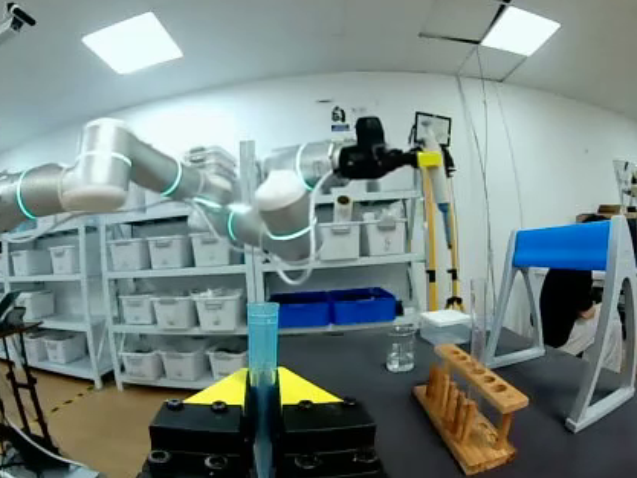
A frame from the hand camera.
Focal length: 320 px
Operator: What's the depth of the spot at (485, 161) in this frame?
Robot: About 270.1 centimeters.
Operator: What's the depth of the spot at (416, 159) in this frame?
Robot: About 52.6 centimeters.
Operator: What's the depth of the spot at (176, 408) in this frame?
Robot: About 7.7 centimeters.
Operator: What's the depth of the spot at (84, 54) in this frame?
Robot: About 169.7 centimeters.
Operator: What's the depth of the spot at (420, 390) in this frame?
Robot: About 48.3 centimeters.
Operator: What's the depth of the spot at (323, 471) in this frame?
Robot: About 6.9 centimeters.
